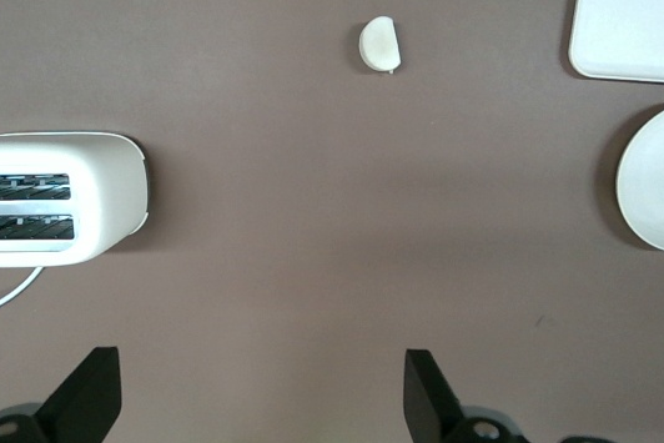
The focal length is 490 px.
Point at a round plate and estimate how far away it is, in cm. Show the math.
Position in the image: (653, 167)
Endpoints: (652, 119), (652, 245)
Span in pixels = 245 - 119 = 126 px
True span ≈ 16.5 cm
Distance from the camera = focal length × true span / span in pixels = 490 × 16.5 / 126 = 64.2 cm
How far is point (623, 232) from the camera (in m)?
0.649
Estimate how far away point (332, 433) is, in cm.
70.0
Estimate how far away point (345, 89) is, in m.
0.619
